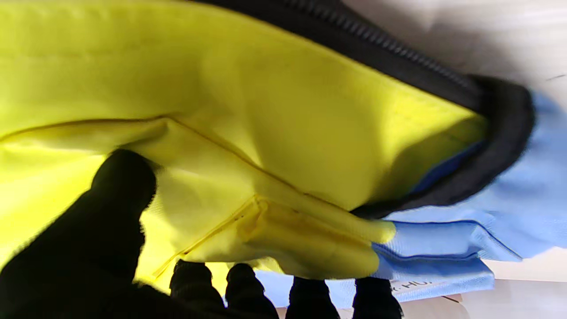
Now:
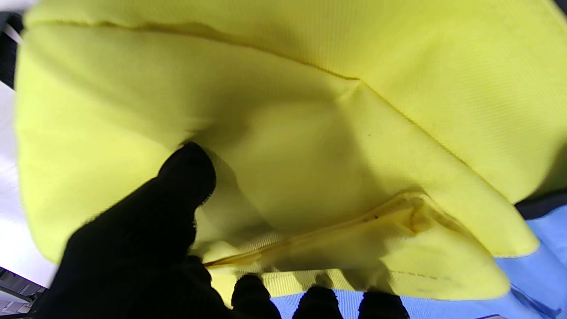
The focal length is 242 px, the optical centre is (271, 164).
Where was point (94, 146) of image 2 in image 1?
out of view
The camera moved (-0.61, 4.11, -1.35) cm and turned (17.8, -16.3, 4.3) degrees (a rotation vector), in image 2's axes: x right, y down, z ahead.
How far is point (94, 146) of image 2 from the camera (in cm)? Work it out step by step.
In image 1: out of view, so can't triangulate
Depth ≈ 11.6 cm
